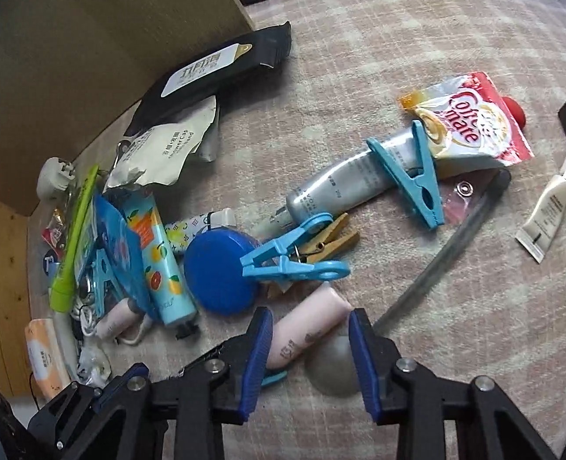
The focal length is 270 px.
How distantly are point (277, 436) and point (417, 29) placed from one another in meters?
0.30

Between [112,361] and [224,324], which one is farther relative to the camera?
[112,361]

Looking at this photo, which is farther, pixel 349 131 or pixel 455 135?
pixel 349 131

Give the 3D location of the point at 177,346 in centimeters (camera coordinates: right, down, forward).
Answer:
(-7.9, 8.3, 17.3)

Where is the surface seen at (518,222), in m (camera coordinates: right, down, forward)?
(0.127, -0.007, 0.105)

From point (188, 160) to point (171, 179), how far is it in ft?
0.14

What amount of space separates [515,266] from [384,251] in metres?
0.08

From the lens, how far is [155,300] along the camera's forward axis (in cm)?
15.6

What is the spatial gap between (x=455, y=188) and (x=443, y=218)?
0.89 inches

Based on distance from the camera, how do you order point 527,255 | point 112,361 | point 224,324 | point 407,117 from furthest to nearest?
point 112,361, point 224,324, point 407,117, point 527,255

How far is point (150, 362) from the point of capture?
0.602 feet

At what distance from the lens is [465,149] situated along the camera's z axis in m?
0.11

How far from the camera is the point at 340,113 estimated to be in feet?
0.50

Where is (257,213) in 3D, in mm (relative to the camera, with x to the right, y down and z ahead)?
(-15, -10, 163)

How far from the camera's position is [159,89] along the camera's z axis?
19.4 cm

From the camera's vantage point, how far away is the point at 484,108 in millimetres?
101

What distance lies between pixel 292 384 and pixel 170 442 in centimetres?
15.0

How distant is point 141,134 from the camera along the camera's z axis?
0.19m

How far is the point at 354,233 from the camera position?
13.1 centimetres

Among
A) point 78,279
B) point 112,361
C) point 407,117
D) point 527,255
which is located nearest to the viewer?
point 527,255

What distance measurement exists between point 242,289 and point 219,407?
83 mm

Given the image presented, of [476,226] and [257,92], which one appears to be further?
[257,92]

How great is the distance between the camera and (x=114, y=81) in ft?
0.68
